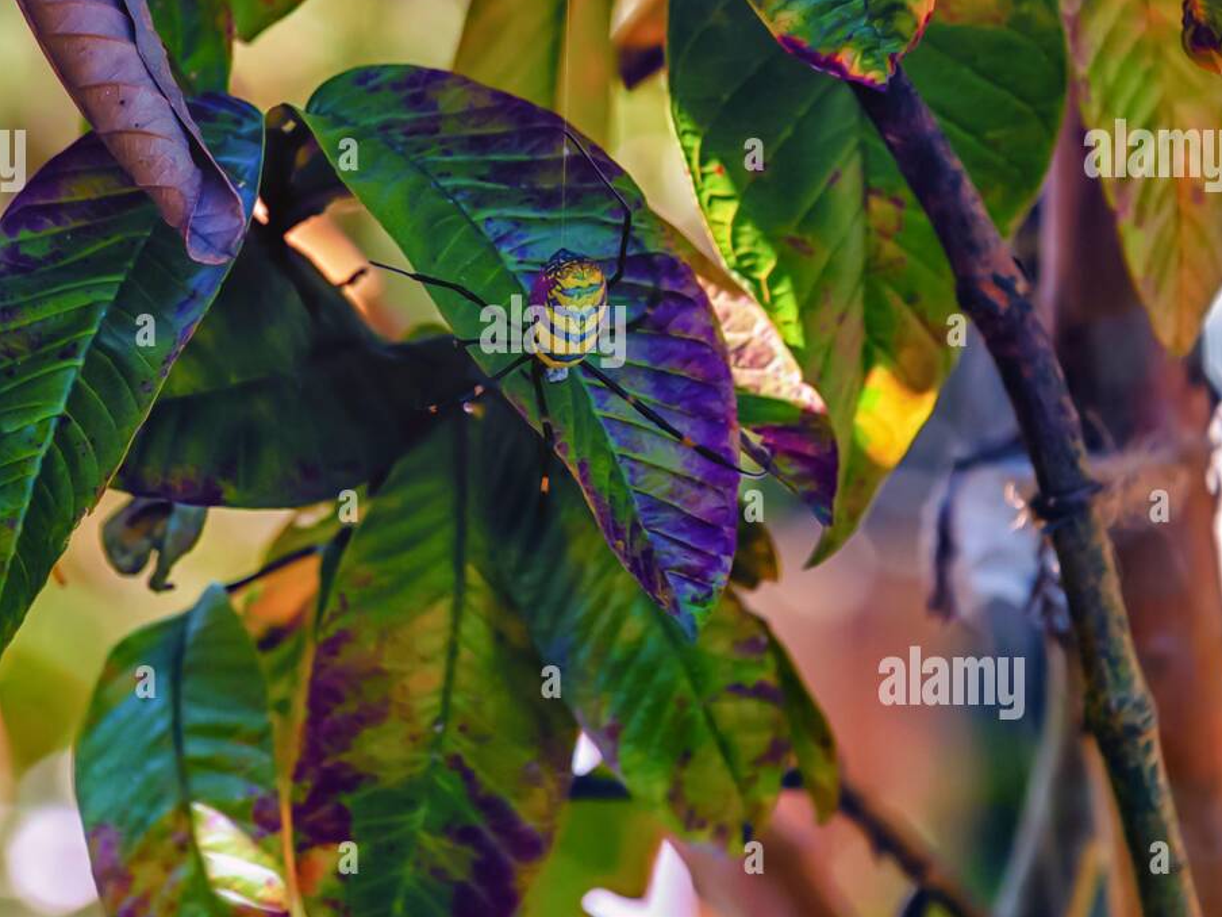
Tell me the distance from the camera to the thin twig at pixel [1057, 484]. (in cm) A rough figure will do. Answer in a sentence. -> It's 46 cm away.
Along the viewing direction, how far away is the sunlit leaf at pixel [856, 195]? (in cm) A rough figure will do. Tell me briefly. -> Approximately 45 cm.
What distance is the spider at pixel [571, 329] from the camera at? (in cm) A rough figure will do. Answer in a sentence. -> The spider at pixel [571, 329] sits about 40 cm away.
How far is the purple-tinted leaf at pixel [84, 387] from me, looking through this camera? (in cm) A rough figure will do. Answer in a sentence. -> The camera is 40 cm from the purple-tinted leaf at pixel [84, 387].
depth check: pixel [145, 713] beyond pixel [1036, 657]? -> No.
